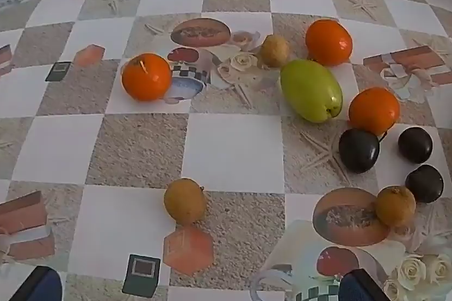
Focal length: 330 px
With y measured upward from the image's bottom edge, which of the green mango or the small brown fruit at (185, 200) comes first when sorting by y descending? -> the green mango
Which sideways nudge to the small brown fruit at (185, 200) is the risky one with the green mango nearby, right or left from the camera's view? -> right
